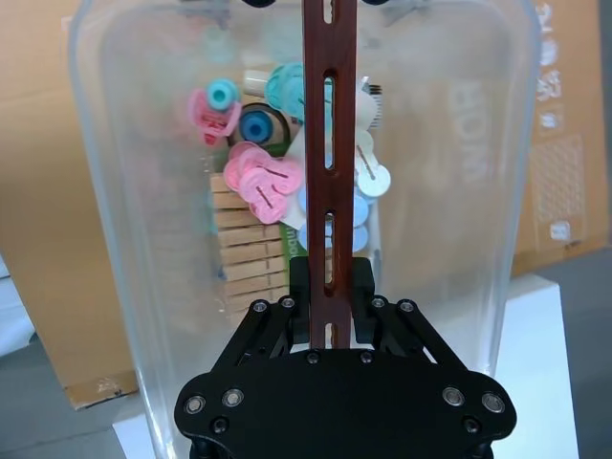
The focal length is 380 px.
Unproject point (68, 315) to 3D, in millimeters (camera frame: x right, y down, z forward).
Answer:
(-245, 88, 387)

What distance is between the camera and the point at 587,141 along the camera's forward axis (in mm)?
423

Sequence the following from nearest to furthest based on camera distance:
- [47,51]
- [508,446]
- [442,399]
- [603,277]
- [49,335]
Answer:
[442,399]
[47,51]
[49,335]
[508,446]
[603,277]

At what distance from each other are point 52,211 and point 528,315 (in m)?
0.517

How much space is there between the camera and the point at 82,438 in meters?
0.953

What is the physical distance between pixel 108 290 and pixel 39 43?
0.783 feet

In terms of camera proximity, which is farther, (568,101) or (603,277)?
(603,277)

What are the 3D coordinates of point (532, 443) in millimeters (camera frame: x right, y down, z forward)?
(280, 262, 457)

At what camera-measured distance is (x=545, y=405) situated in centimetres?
44.8

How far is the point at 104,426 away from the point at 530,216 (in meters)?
1.064

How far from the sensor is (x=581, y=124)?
0.417 m

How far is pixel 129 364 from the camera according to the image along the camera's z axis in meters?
0.408

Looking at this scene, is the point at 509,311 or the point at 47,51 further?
the point at 509,311

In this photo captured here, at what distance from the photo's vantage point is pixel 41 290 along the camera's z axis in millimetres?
378

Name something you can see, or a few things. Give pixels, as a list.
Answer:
- bar [330, 144]

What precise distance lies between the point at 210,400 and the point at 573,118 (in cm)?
48.0

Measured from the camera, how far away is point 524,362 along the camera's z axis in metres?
0.432

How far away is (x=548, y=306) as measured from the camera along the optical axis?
42.3 centimetres
